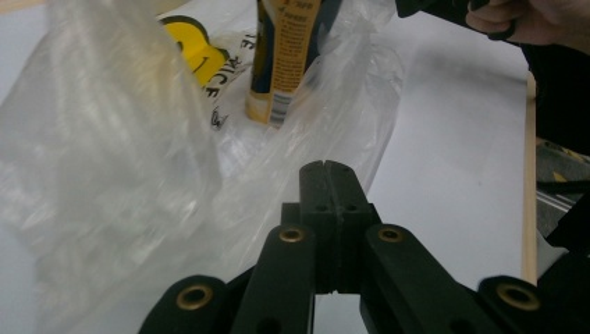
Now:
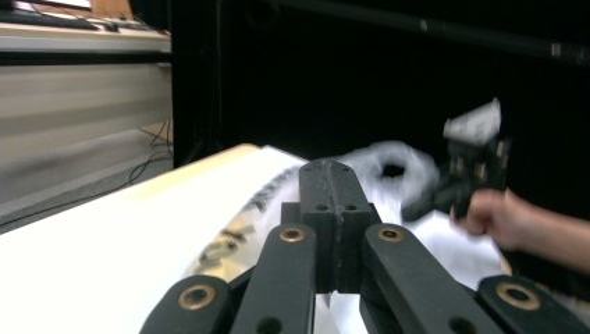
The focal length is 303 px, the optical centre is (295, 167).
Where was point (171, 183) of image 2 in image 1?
out of view
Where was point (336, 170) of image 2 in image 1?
on the gripper
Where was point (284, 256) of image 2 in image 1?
on the gripper
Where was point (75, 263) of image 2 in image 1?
out of view
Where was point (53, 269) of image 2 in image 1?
out of view
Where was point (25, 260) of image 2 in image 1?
out of view
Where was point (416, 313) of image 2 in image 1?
on the gripper
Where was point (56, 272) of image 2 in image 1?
out of view
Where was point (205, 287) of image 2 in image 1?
on the gripper
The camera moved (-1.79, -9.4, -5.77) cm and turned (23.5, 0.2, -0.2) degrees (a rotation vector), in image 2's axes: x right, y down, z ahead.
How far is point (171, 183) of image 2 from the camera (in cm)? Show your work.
Same point in image 1: out of view, so can't triangulate
Estimated depth ≈ 50.1 cm
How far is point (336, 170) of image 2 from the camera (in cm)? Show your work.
Same point in image 1: it moves with the camera, so can't triangulate
Estimated depth ≈ 11.5 cm
